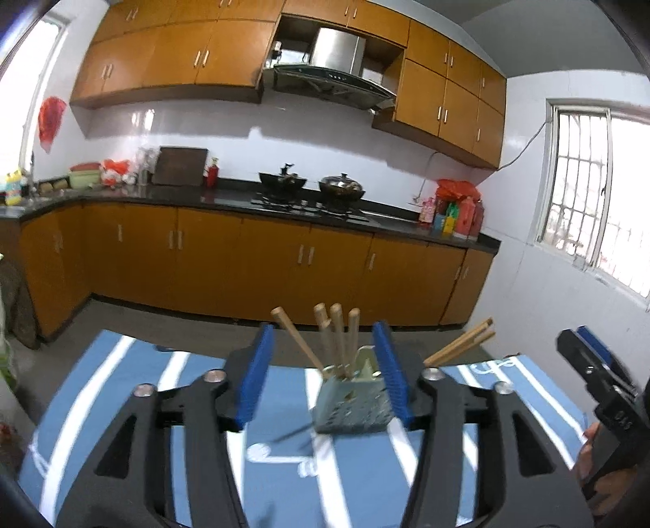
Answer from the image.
Relative to the camera, the holder at (x=354, y=406) sits at a depth of 0.31 meters.
Measured from the camera, the surface at (x=304, y=143) is 1.72 meters away.
The estimated depth of the surface at (x=325, y=67) from the camera is 1.13 meters.
The surface at (x=161, y=223) and the surface at (x=462, y=125) differ in depth, and the closer of them is the surface at (x=161, y=223).
The additional distance from the camera to the surface at (x=195, y=297), beyond the surface at (x=299, y=436), is 1.07 meters.
